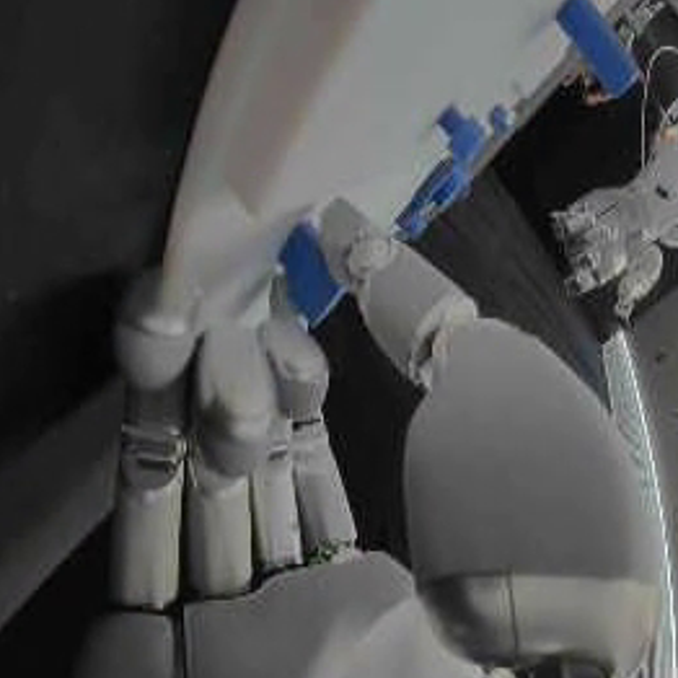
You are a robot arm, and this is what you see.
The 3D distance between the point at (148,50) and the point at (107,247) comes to 1.4 inches.
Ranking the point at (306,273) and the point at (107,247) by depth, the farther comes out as the point at (306,273).
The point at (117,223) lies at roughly 2.5 inches from the camera.
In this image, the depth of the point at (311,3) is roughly 1.7 inches.
